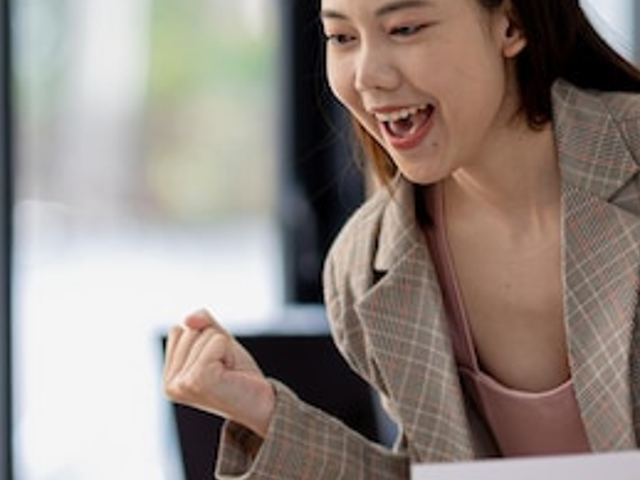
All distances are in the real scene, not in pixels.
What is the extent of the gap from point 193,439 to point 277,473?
288 centimetres

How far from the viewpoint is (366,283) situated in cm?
389

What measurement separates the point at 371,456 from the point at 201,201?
4946 millimetres

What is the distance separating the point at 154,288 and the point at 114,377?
0.21m

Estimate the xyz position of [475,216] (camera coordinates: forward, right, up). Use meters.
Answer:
(3.87, 0.13, 0.02)

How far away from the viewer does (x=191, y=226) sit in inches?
340

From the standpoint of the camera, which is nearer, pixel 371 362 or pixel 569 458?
pixel 569 458

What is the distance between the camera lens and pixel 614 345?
3.60 meters

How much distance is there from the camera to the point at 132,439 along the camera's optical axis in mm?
8389

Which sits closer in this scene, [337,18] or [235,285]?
[337,18]

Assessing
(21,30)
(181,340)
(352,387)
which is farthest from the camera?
(21,30)

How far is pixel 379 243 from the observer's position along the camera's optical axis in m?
3.91

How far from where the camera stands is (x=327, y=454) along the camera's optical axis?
12.0 ft

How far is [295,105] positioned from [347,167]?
20 centimetres

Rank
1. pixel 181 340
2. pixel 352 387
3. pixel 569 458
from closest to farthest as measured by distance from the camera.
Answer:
pixel 569 458 < pixel 181 340 < pixel 352 387

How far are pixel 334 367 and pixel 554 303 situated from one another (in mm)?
3127

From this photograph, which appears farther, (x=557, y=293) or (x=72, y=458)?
(x=72, y=458)

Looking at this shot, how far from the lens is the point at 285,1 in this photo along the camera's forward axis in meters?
8.78

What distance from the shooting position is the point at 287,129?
8.82 meters

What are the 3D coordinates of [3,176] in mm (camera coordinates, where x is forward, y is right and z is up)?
(8166, -573, 114)

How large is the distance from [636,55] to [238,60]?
770mm

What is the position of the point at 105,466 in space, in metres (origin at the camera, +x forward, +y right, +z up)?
(8.39, -0.40, -0.42)

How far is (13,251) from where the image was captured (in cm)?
824
